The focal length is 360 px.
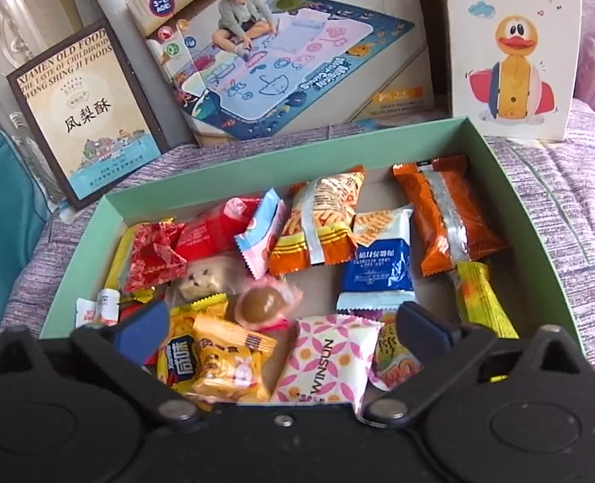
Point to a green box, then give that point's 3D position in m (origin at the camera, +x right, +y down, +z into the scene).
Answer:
[526,243], at (0.152, 0.004, 0.204)

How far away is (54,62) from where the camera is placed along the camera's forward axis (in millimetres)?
348

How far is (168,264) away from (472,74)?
33.5cm

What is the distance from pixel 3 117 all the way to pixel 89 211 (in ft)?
0.757

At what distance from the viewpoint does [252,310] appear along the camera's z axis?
25.2 centimetres

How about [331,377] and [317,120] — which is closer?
[331,377]

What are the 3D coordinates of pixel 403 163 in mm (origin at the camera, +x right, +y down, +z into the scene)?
(98, -71, 316)

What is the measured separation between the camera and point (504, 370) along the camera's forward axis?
75 millimetres

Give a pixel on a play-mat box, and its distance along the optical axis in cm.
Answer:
(287, 29), 33.3 cm

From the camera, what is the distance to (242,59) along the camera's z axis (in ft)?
1.186

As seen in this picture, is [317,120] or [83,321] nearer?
[83,321]

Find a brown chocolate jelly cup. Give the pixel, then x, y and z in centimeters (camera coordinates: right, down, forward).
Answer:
(263, 303), at (-2.4, 4.4, 25.4)

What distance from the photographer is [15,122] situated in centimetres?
38.5

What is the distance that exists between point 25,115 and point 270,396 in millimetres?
459

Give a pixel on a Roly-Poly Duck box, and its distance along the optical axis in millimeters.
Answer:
[510,24], 237 millimeters

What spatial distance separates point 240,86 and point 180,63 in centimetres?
7.8

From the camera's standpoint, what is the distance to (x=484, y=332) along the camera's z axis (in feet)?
0.268

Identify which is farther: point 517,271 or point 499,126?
point 499,126

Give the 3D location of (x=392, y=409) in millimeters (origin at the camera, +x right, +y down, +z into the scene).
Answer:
(17, 30, 57)

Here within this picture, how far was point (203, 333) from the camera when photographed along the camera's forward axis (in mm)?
217

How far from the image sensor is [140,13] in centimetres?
31.3
